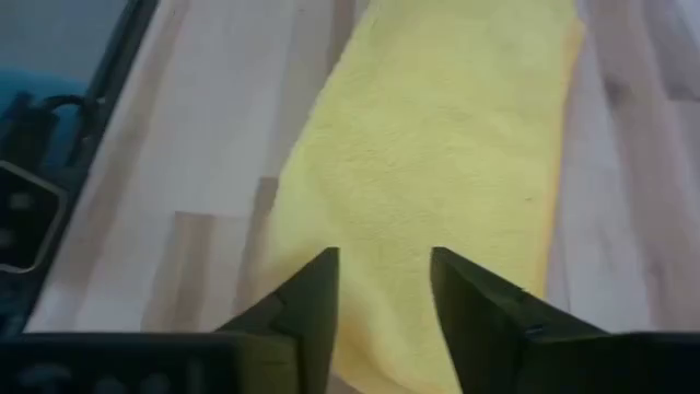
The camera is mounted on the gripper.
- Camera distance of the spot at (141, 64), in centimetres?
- 23.4 cm
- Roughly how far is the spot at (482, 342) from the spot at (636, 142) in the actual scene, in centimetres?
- 23.4 cm
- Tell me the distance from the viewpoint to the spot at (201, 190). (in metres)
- 0.203 m
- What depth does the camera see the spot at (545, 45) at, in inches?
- 10.1 in
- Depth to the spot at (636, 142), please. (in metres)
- 0.230 m
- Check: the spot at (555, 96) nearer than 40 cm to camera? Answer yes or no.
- Yes
